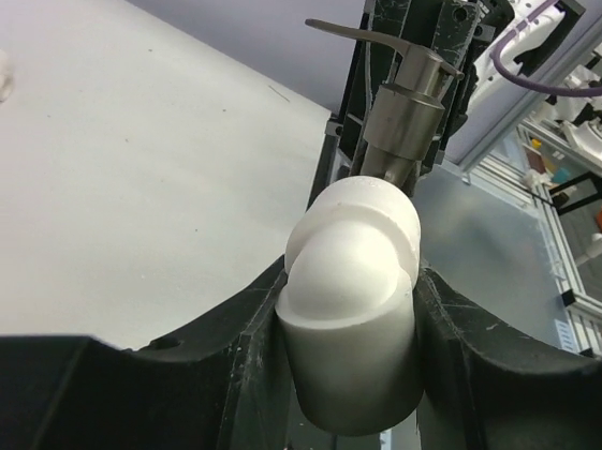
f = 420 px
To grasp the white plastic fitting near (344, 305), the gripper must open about 3.3 cm.
